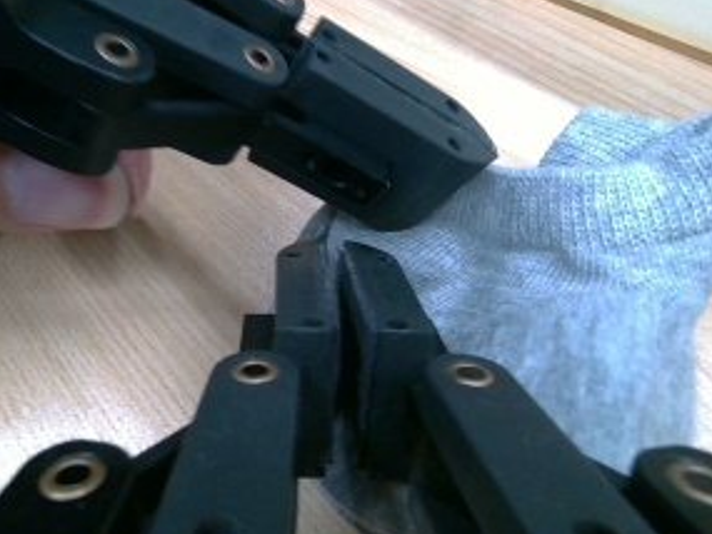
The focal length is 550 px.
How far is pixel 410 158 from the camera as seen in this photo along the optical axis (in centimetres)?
9.6

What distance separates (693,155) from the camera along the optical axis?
0.299ft

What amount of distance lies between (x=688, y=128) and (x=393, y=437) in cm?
6.9

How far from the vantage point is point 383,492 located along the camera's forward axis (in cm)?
8.0

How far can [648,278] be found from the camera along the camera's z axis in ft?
0.292

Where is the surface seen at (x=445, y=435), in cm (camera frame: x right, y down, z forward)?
(1.0, 1.9, 6.3)

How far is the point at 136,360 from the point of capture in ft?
0.388

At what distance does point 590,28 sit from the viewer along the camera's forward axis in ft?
0.615

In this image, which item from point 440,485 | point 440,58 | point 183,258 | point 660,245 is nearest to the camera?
point 440,485

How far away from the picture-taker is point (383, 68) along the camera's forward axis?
0.319 ft

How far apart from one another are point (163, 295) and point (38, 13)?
0.076 metres

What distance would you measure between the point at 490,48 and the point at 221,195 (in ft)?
0.334

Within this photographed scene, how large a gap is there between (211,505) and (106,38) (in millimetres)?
59

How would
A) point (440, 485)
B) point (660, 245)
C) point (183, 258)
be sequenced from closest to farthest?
1. point (440, 485)
2. point (660, 245)
3. point (183, 258)

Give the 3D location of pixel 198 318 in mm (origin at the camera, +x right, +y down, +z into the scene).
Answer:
(-37, 12, 125)

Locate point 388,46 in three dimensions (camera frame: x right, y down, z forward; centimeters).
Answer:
(1.0, -7.4, 18.5)

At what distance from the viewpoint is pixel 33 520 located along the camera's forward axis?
0.154 feet

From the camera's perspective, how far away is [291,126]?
0.290 feet

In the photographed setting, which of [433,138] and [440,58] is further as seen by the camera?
[440,58]

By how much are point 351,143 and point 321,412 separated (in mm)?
46

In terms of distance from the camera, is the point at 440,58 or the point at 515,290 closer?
the point at 515,290

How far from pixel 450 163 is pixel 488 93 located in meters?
0.084

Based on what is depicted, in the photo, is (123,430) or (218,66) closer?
(218,66)
